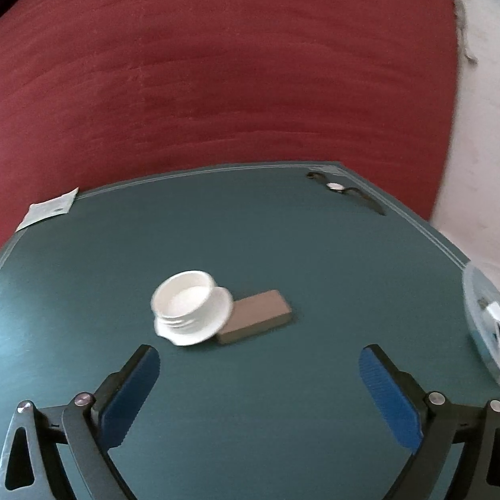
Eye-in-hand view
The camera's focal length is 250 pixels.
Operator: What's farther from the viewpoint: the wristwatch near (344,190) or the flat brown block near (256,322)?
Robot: the wristwatch
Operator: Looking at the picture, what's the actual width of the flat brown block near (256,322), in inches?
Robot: 1.2 inches
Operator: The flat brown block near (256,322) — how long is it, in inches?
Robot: 2.1 inches
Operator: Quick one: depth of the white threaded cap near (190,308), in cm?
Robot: 17.4 centimetres
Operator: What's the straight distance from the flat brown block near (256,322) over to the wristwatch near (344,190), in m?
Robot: 0.326 metres
